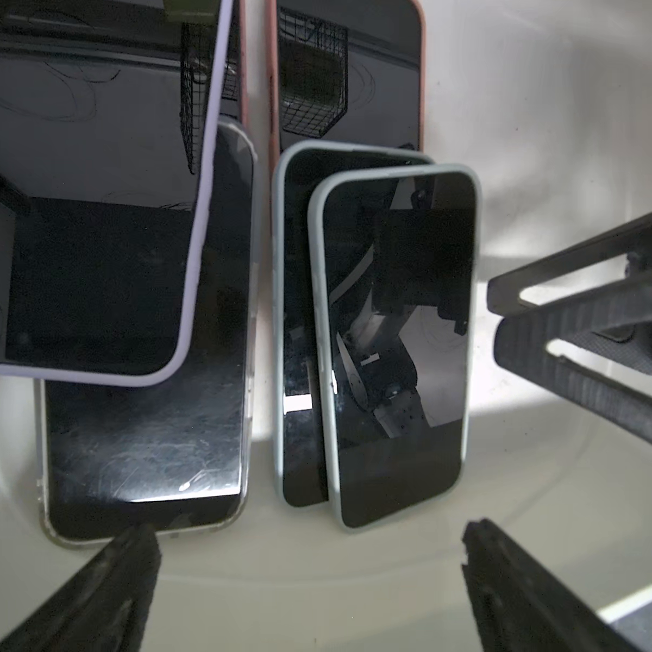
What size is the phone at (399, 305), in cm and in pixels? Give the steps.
Actual size ≈ 14.5 cm
Opposite edges: (391, 168), (411, 505)
Apparent size = √((411 − 391)² + (505 − 168)²) = 338 px
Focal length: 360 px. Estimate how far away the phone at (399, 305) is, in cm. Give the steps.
Depth = focal length × actual size ÷ apparent size = 360 × 14.5 ÷ 338 = 15.4 cm
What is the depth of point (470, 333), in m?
0.168
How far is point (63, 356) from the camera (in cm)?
10.6
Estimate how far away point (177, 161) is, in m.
0.117
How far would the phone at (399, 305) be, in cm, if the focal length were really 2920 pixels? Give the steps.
Depth = focal length × actual size ÷ apparent size = 2920 × 14.5 ÷ 338 = 125.3 cm
